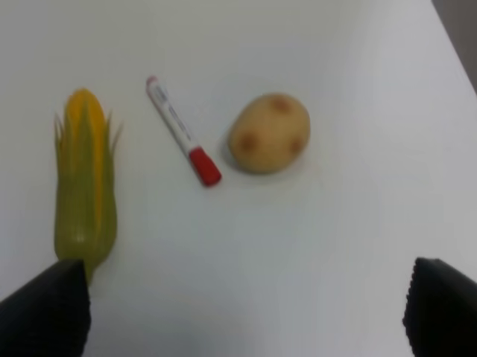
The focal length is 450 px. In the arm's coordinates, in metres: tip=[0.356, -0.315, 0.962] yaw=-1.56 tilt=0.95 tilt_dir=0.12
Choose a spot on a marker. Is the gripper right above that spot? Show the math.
Marker: at (207, 171)
Going straight down, the gripper lands: below the picture
Offset right in the picture ≈ -0.063 m
Offset up in the picture ≈ 0.183 m
Picture right, in the arm's axes = (cos(yaw), sin(yaw)) = (cos(-1.56), sin(-1.56)) = (0.011, -1.000)
Picture up, in the arm's axes = (-sin(yaw), cos(yaw)) = (1.000, 0.011)
Move = offset right × picture right + offset up × picture up = -0.063 × (0.011, -1.000) + 0.183 × (1.000, 0.011) = (0.182, 0.065) m
Goal = tip + move = (0.356, -0.315) + (0.182, 0.065) = (0.538, -0.250) m
Length of the move = √(0.182² + 0.065²) = 0.193 m
Lined up (within 0.02 m)? 0.193 ≥ 0.02, so no
